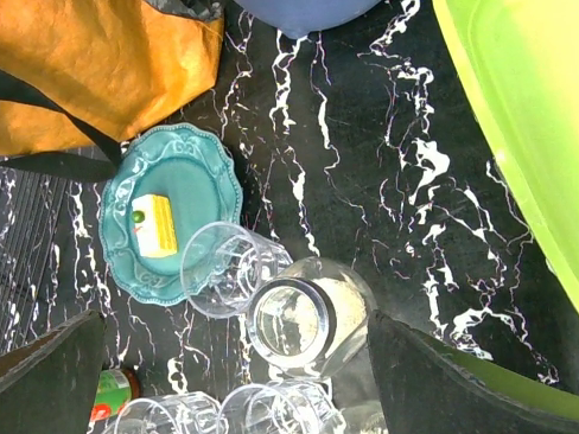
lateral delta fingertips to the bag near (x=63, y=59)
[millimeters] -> 166 mm left
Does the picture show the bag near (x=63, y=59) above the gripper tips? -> Yep
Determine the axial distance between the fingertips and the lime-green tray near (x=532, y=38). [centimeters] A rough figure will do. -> 29 cm
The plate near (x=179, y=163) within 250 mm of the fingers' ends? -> Nope
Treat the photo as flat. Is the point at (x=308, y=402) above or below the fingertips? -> Below
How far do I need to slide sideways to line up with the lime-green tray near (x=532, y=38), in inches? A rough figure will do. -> 9 in right
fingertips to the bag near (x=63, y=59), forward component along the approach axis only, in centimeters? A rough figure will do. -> 35 cm
